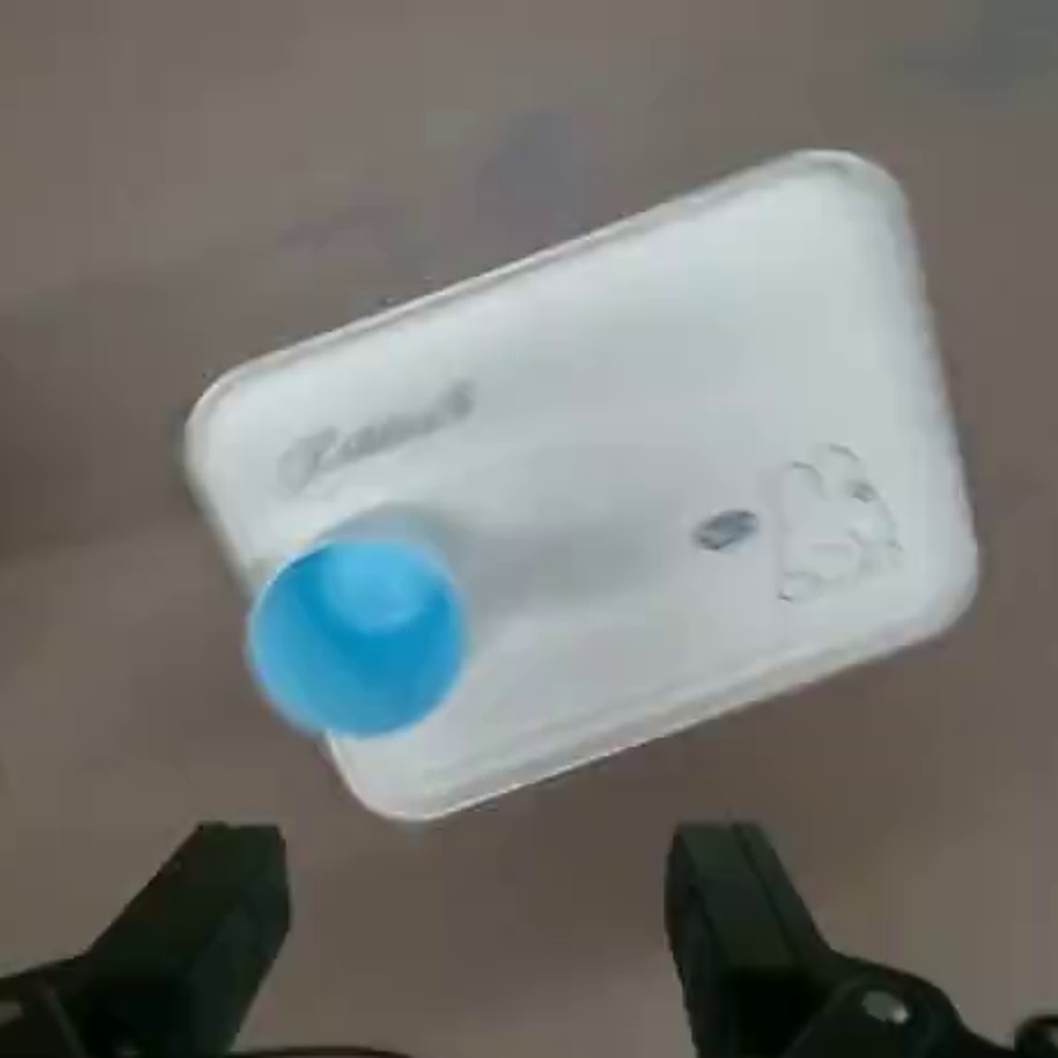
In photo terms, if a rope tied to the blue cup at pixel column 360, row 632 is pulled rightwards, does the blue cup at pixel column 360, row 632 move away from the centre or toward the centre?
Answer:
Toward the centre.
To slide the blue cup at pixel column 360, row 632 away from the centre of the photo, which side of it should I push, right or left?
Answer:
Right.
